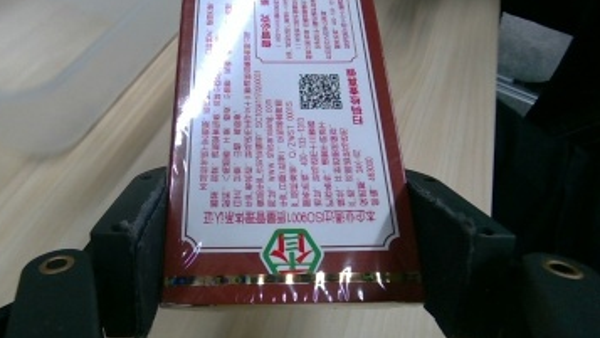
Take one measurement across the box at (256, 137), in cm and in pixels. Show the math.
True size ≈ 5.2 cm
Endpoints: (173, 137), (395, 137)
Size in the image = 395 - 173 = 222 px
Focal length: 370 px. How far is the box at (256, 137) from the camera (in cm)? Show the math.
Distance from the camera = focal length · true size / size in the image = 370 · 5.2 / 222 = 8.7 cm
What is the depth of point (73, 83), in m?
0.206
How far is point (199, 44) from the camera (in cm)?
9.6
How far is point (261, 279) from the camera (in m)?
0.074
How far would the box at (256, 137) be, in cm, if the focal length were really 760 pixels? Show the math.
Distance from the camera = focal length · true size / size in the image = 760 · 5.2 / 222 = 17.8 cm
